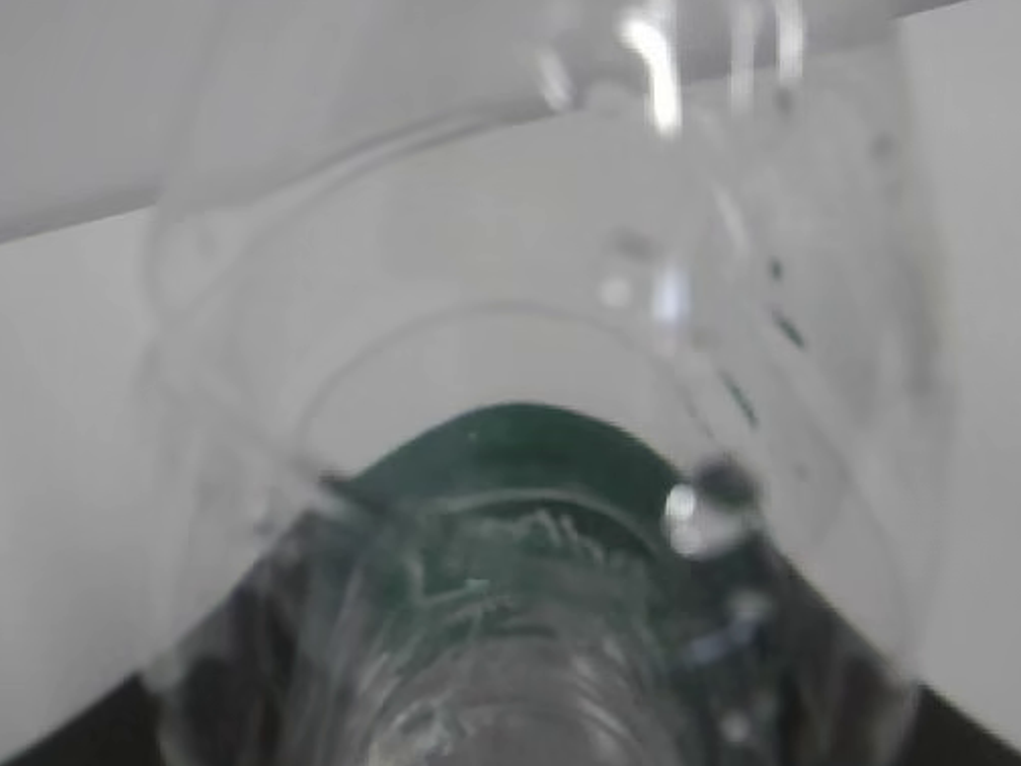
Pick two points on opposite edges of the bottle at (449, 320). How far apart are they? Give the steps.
Physical size ≈ 21.2 cm
Edge pixels: (159, 320), (938, 320)
Apparent size = 938 - 159 = 779 px
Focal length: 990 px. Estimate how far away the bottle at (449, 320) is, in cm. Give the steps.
Depth = focal length × physical size / apparent size = 990 × 21.2 / 779 = 26.9 cm
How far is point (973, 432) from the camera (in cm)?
24.5
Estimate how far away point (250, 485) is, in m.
0.215
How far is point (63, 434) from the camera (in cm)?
22.3
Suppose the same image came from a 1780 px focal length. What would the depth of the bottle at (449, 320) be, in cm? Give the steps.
Depth = focal length × physical size / apparent size = 1780 × 21.2 / 779 = 48.4 cm
